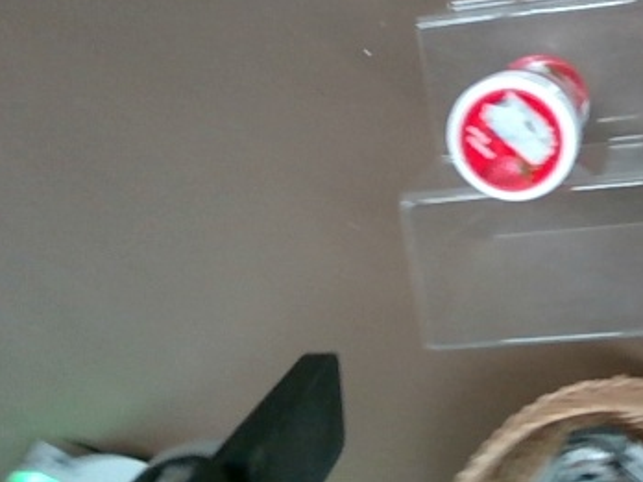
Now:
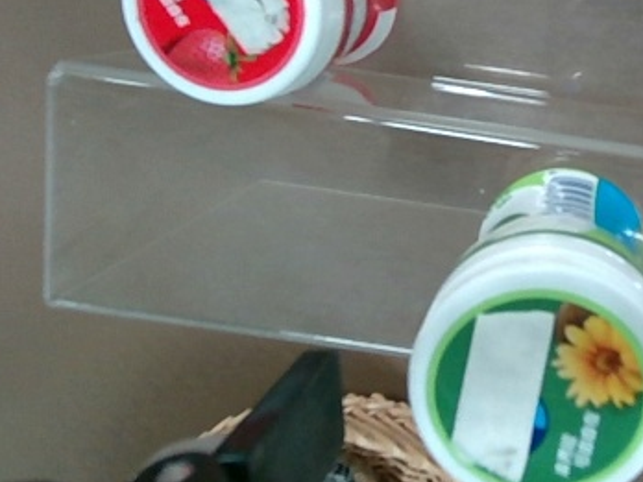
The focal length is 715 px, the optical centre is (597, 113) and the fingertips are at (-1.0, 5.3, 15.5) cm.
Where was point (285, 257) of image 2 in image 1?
[570, 286]
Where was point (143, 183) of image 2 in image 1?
[471, 260]
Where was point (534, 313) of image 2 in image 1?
out of view
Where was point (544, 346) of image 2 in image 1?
out of view
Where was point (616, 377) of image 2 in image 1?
out of view
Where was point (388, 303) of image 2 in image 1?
out of view
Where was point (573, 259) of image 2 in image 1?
out of view
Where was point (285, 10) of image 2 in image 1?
[551, 133]
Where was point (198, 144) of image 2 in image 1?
[502, 226]
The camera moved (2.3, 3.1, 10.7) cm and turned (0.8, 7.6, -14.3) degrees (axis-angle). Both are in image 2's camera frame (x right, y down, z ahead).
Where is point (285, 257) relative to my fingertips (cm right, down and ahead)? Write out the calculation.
Same point in image 1: (570, 286)
Lens distortion: small
Without the rotation = (570, 286) rotated by (-0.8, -7.6, 14.3) degrees = (430, 275)
Disparity in x = 430 - 285 = 145 px
Pixels from centre = 430 - 597 = -167 px
Depth = (focal length × move right - pixels from centre × move ahead) / disparity = (715 × 2.3 - (-167) × 10.7) / 145 = (1644.5 - (-1786.9)) / 145 = 3431.4 / 145 = 23.7 cm
Right of the camera = (x - centre x) × depth / focal length = (285 - 597) × 23.7 / 715 = -10.3 cm
Down from the camera = (y - centre y) × depth / focal length = (257 - 113) × 23.7 / 715 = 4.8 cm
Offset = (right, down, depth) - fingertips = (-10.3, 4.8, 23.7) - (-1.0, 5.3, 15.5) = (-9.3, -0.5, 8.2) cm
If I closed now, would that point be between the fingertips? no
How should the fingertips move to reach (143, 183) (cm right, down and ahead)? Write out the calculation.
Same point in image 1: (471, 260)
Lens distortion: small
Without the rotation = (471, 260) rotated by (-0.8, -7.6, 14.3) degrees = (335, 227)
Disparity in x = 335 - 143 = 192 px
Pixels from centre = 335 - 597 = -262 px
Depth = (focal length × move right - pixels from centre × move ahead) / disparity = (715 × 2.3 - (-262) × 10.7) / 192 = (1644.5 - (-2803.4)) / 192 = 4447.9 / 192 = 23.2 cm
Right of the camera ≈ -15.0 cm
Down from the camera ≈ 2.3 cm
Offset = (right, down, depth) - fingertips = (-15.0, 2.3, 23.2) - (-1.0, 5.3, 15.5) = (-14.0, -3.0, 7.7) cm
If I closed now, would that point be between the fingertips? no
